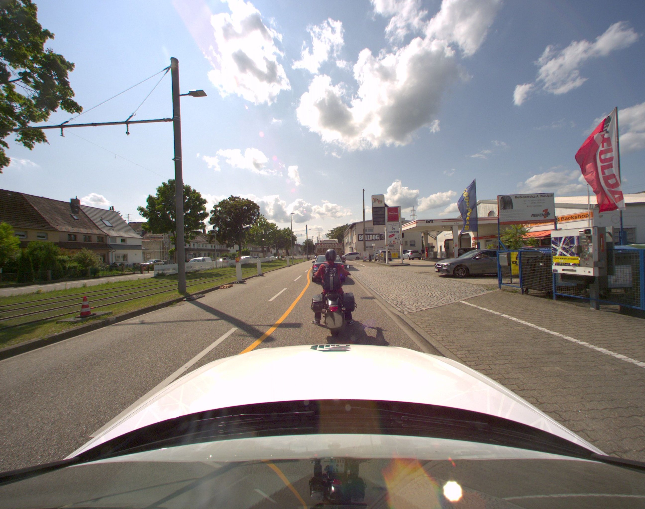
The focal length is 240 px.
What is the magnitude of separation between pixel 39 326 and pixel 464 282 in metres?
13.1

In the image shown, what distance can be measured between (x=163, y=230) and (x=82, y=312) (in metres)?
18.6

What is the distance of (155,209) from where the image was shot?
75.8 feet

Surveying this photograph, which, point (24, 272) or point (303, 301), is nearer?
point (303, 301)

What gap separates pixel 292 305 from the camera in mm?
7332

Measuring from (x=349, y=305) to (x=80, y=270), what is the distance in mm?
30681

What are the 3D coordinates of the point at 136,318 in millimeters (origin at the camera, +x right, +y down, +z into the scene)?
(-5260, 1789, 6654)

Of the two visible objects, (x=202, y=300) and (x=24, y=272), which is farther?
(x=24, y=272)

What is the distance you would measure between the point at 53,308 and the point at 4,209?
32.7 meters

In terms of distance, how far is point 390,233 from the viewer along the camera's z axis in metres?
25.6

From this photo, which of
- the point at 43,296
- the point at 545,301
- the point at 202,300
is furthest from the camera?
the point at 43,296

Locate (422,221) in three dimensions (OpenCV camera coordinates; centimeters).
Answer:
(1117, -368, 2832)

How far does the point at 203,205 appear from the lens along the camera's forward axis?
26.8m

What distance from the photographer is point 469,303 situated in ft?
21.0

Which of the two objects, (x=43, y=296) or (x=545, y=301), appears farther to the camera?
(x=43, y=296)

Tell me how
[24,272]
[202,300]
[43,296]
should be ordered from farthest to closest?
[24,272], [43,296], [202,300]

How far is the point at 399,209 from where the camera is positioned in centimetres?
2557

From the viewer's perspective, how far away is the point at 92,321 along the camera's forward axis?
5.92 m

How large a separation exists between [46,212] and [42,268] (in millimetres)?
13728

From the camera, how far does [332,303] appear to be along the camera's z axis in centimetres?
449

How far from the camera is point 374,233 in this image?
163 feet

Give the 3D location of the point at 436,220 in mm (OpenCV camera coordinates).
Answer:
(12813, -3776, 28280)

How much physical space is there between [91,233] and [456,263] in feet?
150
